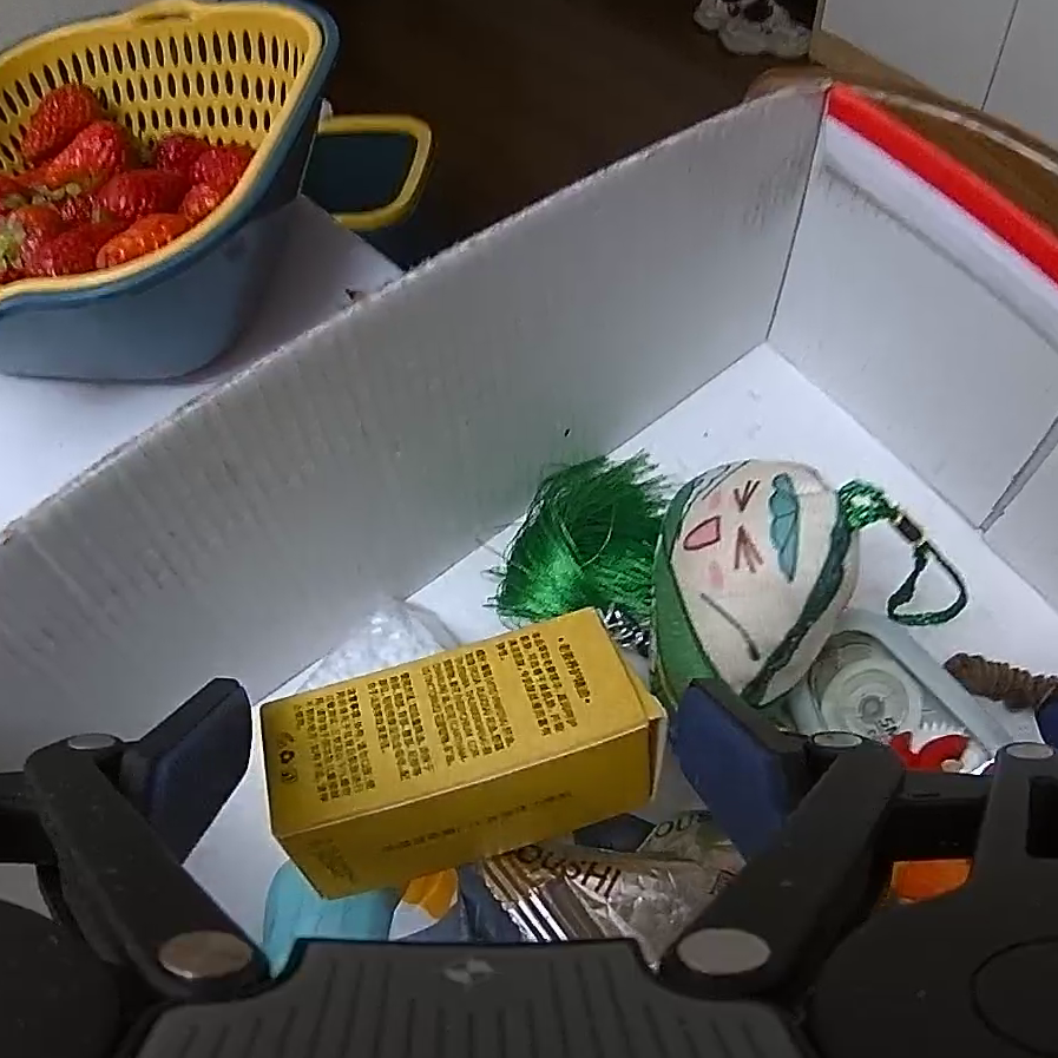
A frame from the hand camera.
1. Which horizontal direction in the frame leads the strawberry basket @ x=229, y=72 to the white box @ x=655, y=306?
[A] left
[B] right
B
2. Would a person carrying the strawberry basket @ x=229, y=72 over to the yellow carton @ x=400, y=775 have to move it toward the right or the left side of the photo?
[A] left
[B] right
B
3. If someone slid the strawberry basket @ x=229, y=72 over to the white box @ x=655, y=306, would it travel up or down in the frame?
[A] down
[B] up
A
